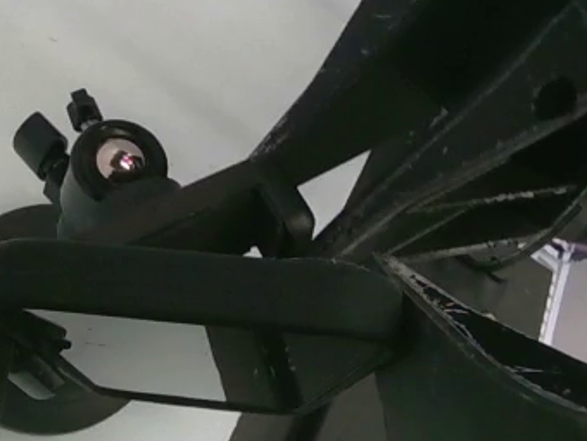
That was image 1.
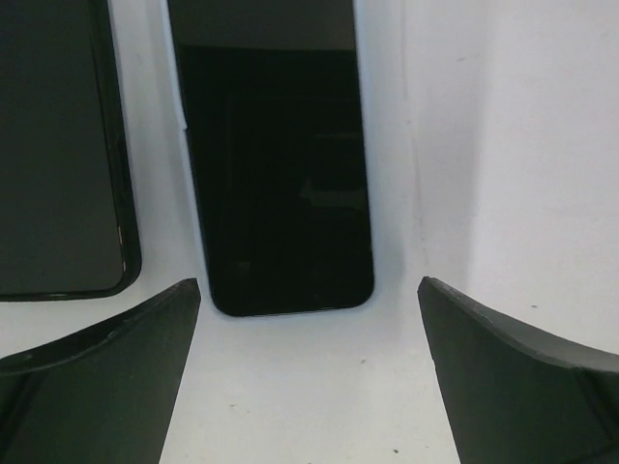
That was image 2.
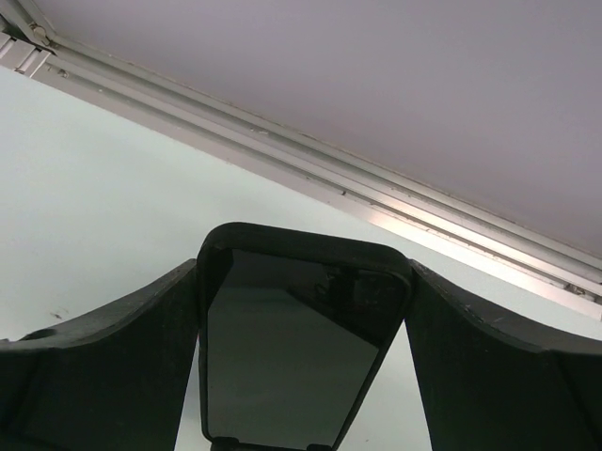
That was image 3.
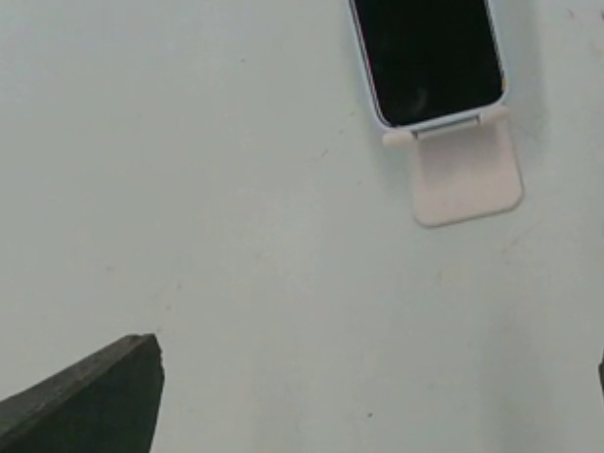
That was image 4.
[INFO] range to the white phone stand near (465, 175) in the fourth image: 46.0 cm
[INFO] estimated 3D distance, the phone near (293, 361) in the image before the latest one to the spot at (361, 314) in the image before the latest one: 4.0 cm
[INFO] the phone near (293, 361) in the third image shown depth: 15.0 cm
